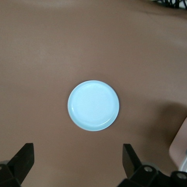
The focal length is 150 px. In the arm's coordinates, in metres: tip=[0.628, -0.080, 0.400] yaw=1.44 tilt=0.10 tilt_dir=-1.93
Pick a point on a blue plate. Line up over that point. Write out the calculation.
Blue plate: at (93, 105)
Spot straight below the gripper: (95, 104)
Error right in the picture ~ -0.007 m
Error up in the picture ~ -0.004 m
Picture right, in the arm's axes = (cos(yaw), sin(yaw)) = (cos(1.44), sin(1.44)) = (0.130, 0.991)
Picture up, in the arm's axes = (-sin(yaw), cos(yaw)) = (-0.991, 0.130)
Move = error right * picture right + error up * picture up = -0.007 * (0.130, 0.991) + (-0.004) * (-0.991, 0.130) = (0.003, -0.007) m
Target = tip + move = (0.628, -0.080) + (0.003, -0.007) = (0.631, -0.087) m
Length of the move = sqrt(0.003**2 + (-0.007)**2) = 0.008 m
Lined up already (within 0.02 m)? 0.008 < 0.02, so yes
